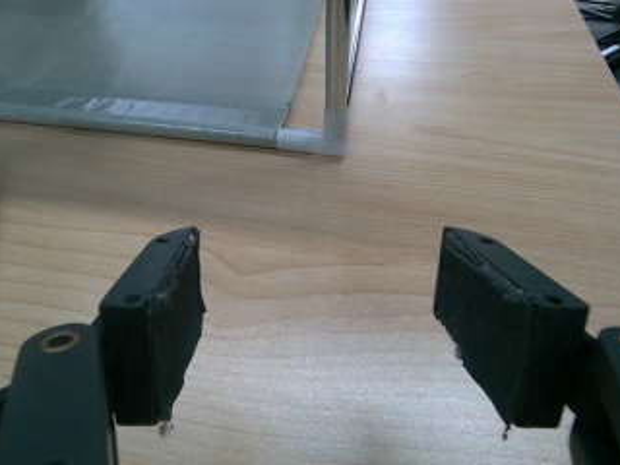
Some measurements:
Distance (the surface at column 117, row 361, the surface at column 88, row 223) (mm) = 146
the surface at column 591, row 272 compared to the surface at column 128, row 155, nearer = surface at column 591, row 272
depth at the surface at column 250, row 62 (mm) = 273
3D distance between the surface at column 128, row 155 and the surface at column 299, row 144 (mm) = 92
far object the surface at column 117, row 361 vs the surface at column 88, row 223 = surface at column 88, row 223
